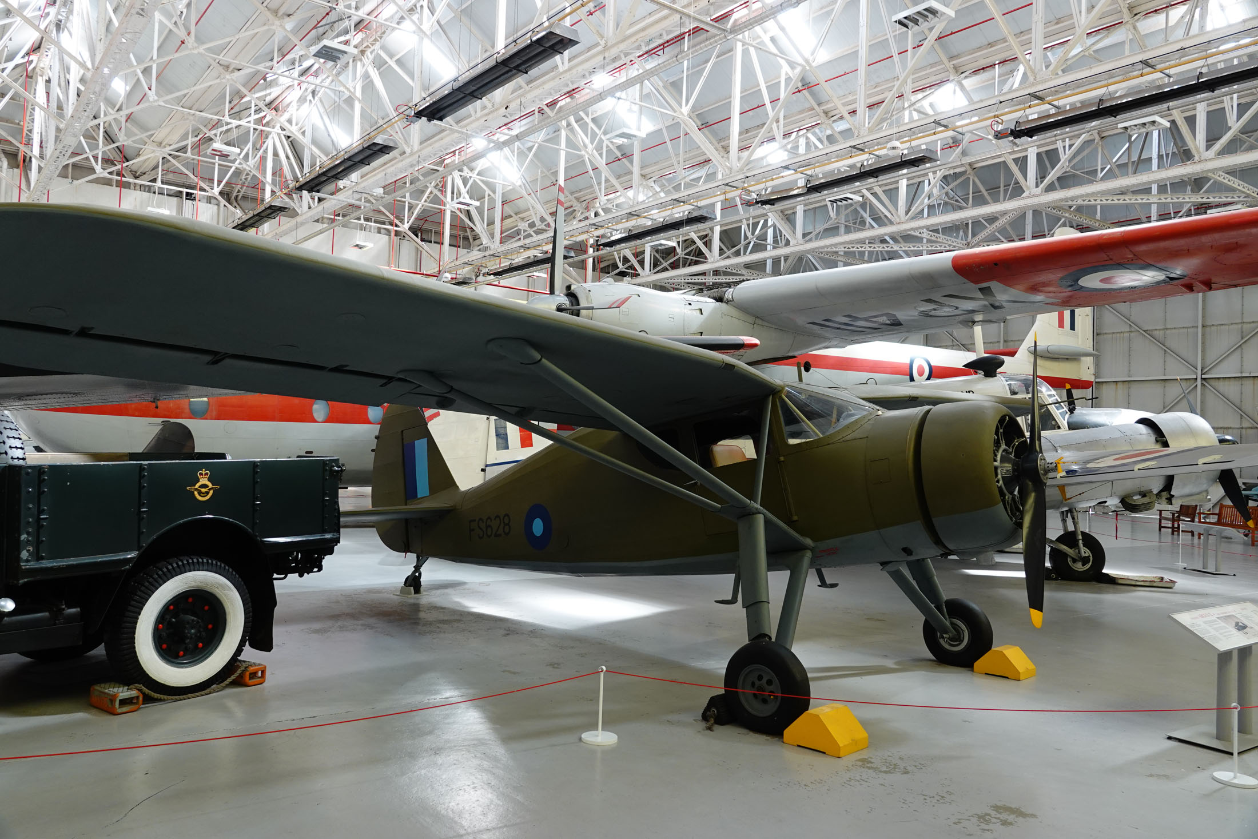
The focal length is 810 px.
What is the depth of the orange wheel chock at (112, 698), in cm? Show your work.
Endpoints: (90, 690), (140, 706)
Real size ≈ 31.5 cm
Apparent size = sqrt((140 - 90)^2 + (706 - 690)^2) = 52 px
Distance from the camera = focal length * real size / apparent size = 810 * 31.5 / 52 = 490.7 cm
